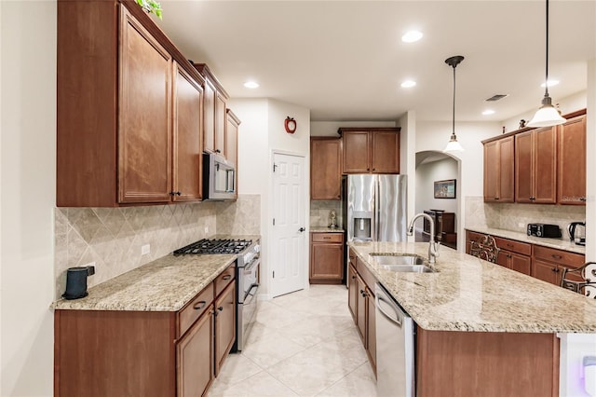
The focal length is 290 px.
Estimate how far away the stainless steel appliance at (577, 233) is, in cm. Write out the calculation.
Endpoints: (576, 221), (576, 244)
Real size: about 28.7 cm
Size in pixels = 244 - 221 = 23 px
Depth = focal length * real size / size in pixels = 290 * 28.7 / 23 = 361.9 cm
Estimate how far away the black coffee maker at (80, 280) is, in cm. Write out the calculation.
Endpoints: (78, 266), (78, 298)
Real size: about 16.7 cm
Size in pixels = 298 - 266 = 32 px
Depth = focal length * real size / size in pixels = 290 * 16.7 / 32 = 151.3 cm
